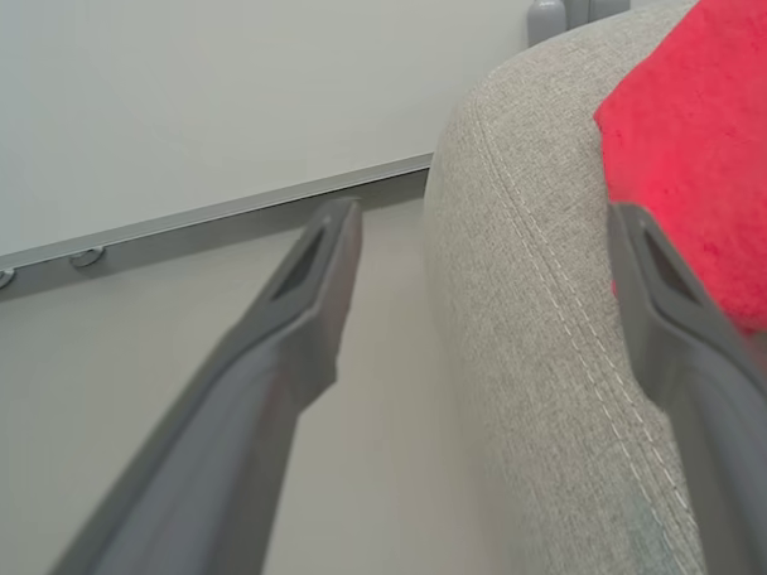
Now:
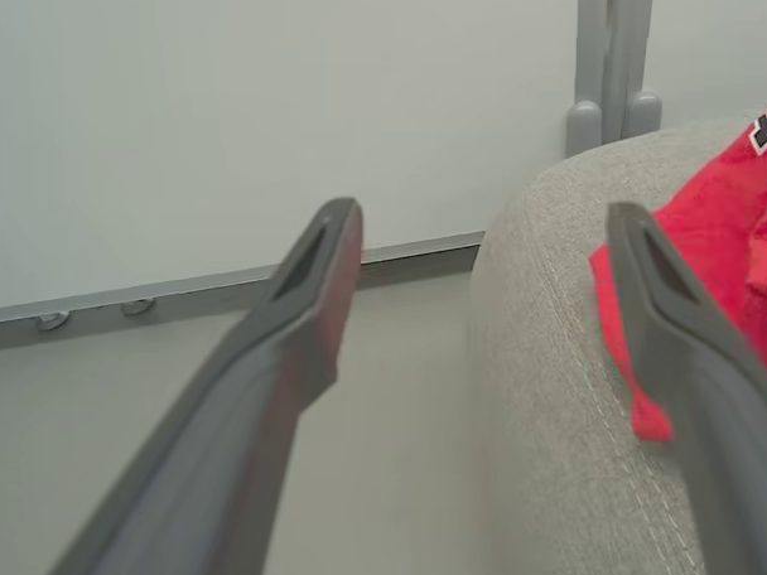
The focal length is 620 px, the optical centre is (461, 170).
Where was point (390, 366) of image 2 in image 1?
[358, 297]
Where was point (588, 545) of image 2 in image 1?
[561, 485]
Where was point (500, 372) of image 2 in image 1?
[457, 295]
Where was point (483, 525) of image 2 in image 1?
[464, 450]
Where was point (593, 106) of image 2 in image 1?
[555, 2]
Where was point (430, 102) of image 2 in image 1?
[375, 10]
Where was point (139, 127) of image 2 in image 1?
[48, 62]
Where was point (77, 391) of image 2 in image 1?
[29, 352]
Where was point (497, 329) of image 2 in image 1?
[452, 248]
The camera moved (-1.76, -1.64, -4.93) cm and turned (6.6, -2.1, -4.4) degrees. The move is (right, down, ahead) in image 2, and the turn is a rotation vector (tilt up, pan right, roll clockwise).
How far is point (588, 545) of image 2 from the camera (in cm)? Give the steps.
Same point in image 1: (561, 485)
Lens distortion: small
With the camera's turn undone = (561, 485) rotated by (-6.6, 2.1, 4.4) degrees = (563, 592)
Shift in y = 592 − 545 = 47 px
Pixels from centre = 592 − 170 = 422 px
Depth = (focal length × move down − pixels from centre × move ahead) ÷ shift = (620 × (-1.64) − 422 × (-4.93)) ÷ 47 = (-1016.8 − (-2080.46)) ÷ 47 = 1063.66 ÷ 47 = 22.6 cm
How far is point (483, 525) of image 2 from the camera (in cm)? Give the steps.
Same point in image 1: (464, 450)
Lens distortion: small
With the camera's turn undone = (464, 450) rotated by (-6.6, 2.1, 4.4) degrees = (462, 541)
Shift in x = 462 − 483 = -21 px
Pixels from centre = 462 − 461 = 1 px
Depth = (focal length × move right − pixels from centre × move ahead) ÷ shift = (620 × (-1.76) − 1 × (-4.93)) ÷ (-21) = (-1091.2 − (-4.93)) ÷ (-21) = -1086.27 ÷ (-21) = 51.7 cm
